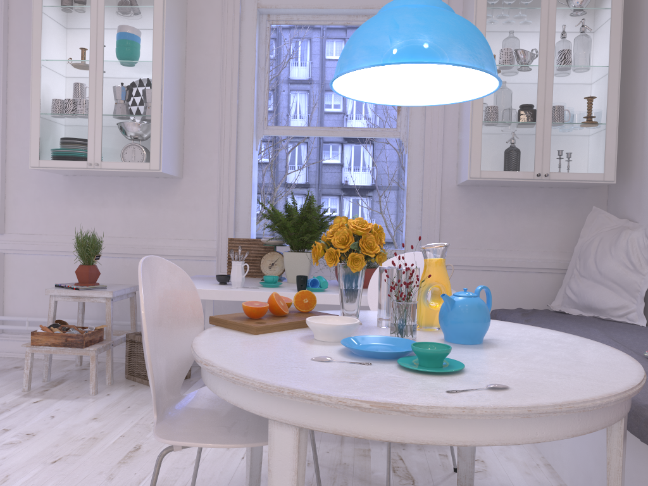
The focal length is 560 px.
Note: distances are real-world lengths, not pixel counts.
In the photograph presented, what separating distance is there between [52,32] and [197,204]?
4.35ft

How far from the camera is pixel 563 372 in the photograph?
123cm

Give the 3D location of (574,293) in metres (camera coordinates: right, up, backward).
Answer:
(1.44, -0.29, -3.23)

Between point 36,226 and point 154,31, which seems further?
point 36,226

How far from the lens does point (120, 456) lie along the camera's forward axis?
223 centimetres

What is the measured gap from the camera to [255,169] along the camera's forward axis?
3.82m

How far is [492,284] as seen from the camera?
3604mm

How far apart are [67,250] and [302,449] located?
10.5ft

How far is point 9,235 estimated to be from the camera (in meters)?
3.82

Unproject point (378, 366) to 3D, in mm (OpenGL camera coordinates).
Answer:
(119, -271, -1236)

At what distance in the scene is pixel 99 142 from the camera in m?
3.36

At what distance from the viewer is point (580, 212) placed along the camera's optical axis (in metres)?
3.56

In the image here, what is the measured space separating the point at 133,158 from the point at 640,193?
115 inches

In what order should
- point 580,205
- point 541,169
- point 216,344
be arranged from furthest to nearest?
1. point 580,205
2. point 541,169
3. point 216,344

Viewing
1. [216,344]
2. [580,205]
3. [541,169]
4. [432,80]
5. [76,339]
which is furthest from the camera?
[580,205]

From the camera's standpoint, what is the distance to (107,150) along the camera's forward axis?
335 centimetres

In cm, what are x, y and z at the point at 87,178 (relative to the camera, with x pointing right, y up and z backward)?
(-159, 43, -377)

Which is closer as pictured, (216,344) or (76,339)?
(216,344)

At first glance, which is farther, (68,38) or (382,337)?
(68,38)

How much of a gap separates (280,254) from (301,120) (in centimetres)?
107

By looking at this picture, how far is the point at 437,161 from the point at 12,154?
2848mm

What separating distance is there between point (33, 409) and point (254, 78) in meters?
2.34

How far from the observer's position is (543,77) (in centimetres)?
317
